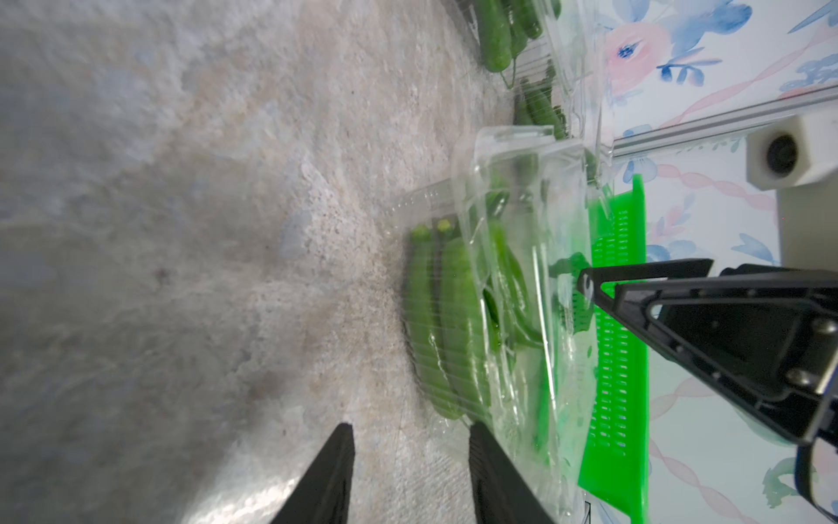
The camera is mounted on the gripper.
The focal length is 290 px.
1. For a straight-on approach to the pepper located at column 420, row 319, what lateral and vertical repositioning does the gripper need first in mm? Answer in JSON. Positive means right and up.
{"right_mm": 4, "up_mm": 2}
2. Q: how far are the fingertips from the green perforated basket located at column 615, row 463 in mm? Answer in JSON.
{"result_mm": 281}
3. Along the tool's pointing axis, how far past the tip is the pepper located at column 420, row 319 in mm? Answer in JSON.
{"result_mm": 54}
